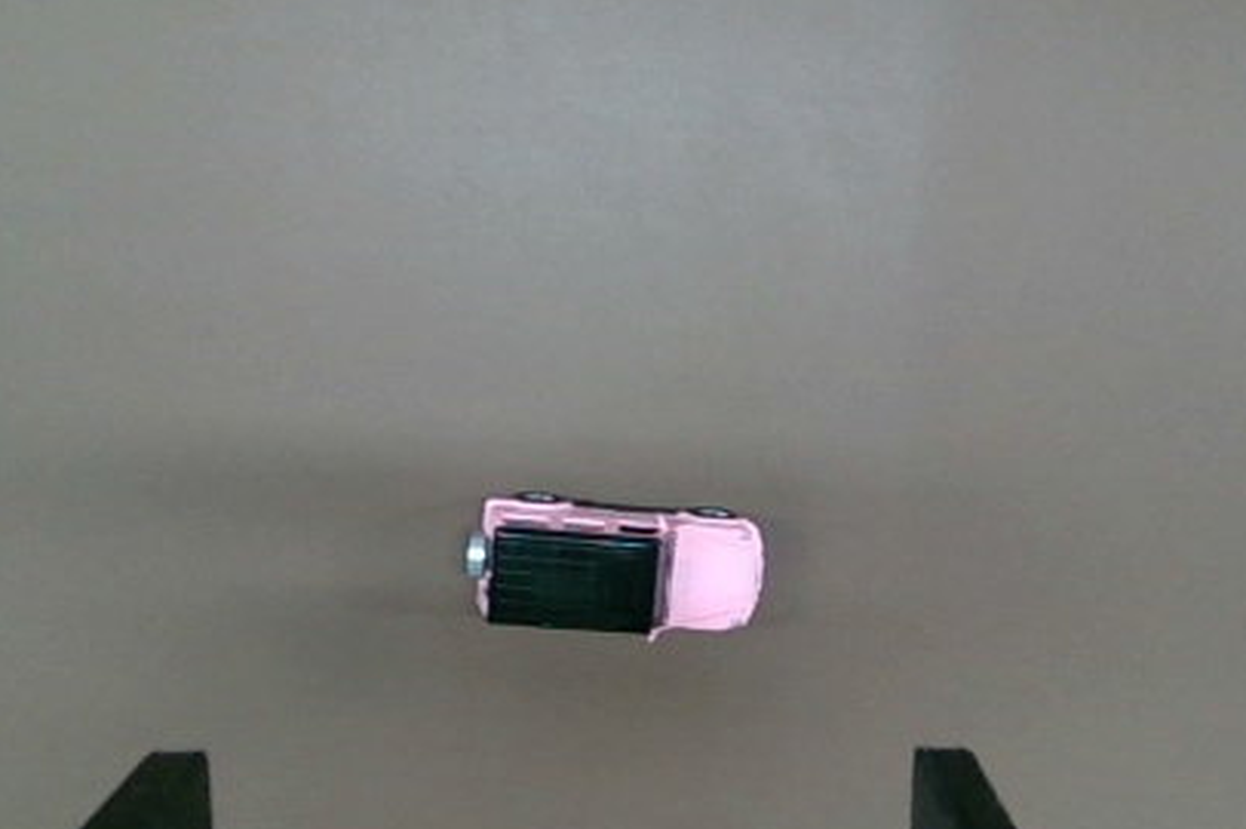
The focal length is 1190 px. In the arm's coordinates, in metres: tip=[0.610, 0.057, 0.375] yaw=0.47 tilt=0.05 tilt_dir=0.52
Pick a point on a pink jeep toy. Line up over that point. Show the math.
Pink jeep toy: at (557, 563)
Where the gripper would land: (575, 388)
Offset right in the picture: about -0.009 m
Offset up in the picture: about -0.069 m
Picture right, in the arm's axes = (cos(yaw), sin(yaw)) = (cos(0.47), sin(0.47)) = (0.892, 0.453)
Picture up, in the arm's axes = (-sin(yaw), cos(yaw)) = (-0.453, 0.892)
Move = offset right * picture right + offset up * picture up = -0.009 * (0.892, 0.453) + (-0.069) * (-0.453, 0.892) = (0.023, -0.066) m
New position = tip + move = (0.610, 0.057) + (0.023, -0.066) = (0.633, -0.009) m
Length of the move = sqrt(0.023^2 + (-0.066)^2) = 0.070 m
Lined up before the move (within 0.02 m)? 0.070 >= 0.02, so no
